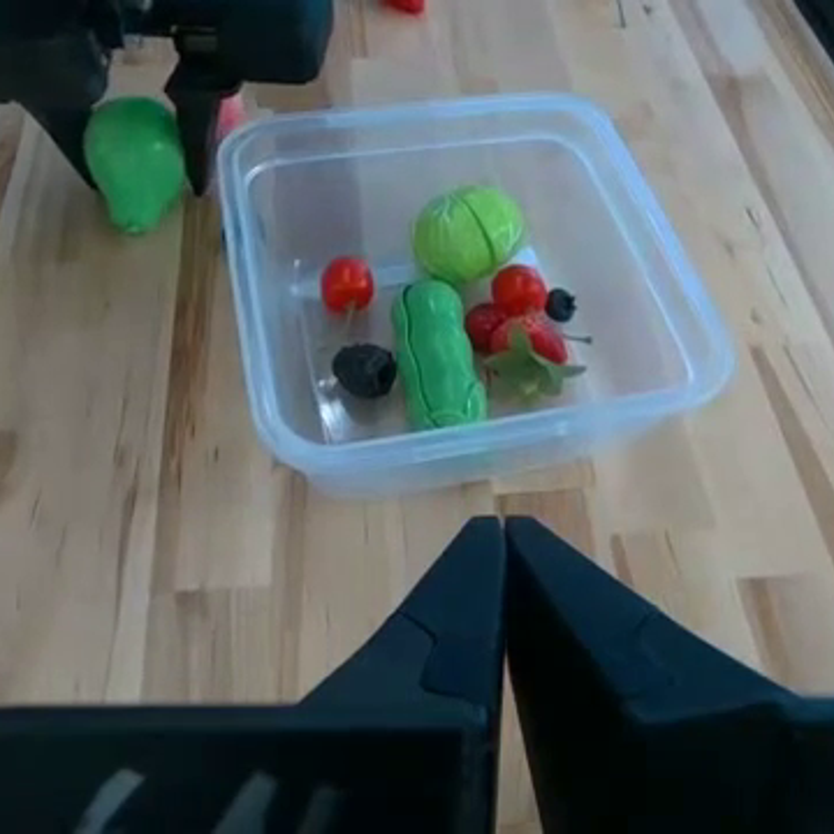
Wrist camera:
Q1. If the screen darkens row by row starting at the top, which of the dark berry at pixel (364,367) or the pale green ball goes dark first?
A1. The pale green ball

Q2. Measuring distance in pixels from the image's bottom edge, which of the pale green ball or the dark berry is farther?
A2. The pale green ball

